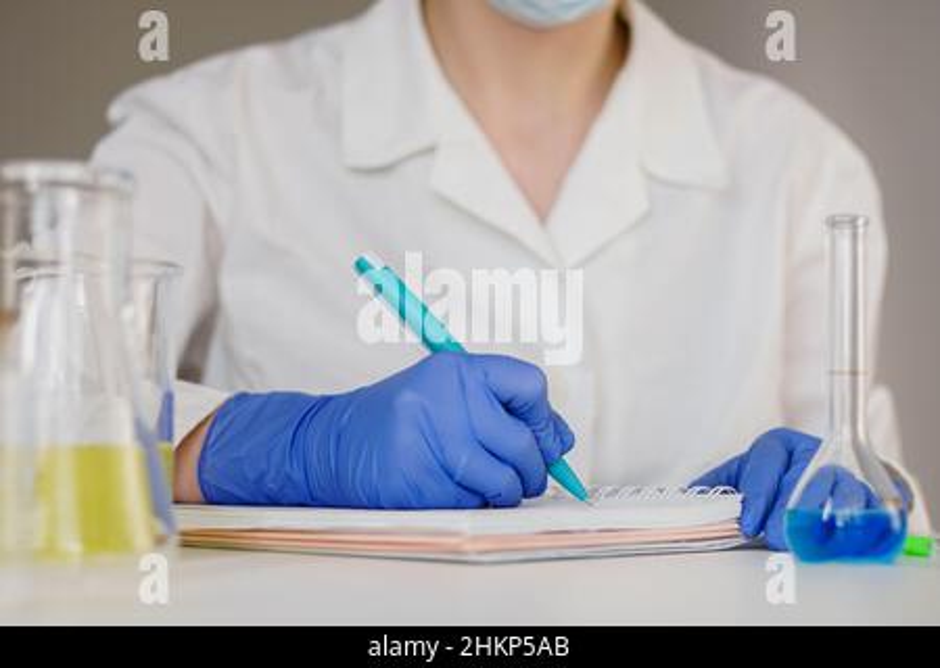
Who is nearer to the camera, the open notebook or the light blue pen near (x=441, y=343)? the open notebook
closest to cam between the point at (x=815, y=525) and the point at (x=101, y=558)? the point at (x=101, y=558)
nearer the camera? the point at (x=629, y=525) or the point at (x=130, y=437) the point at (x=130, y=437)
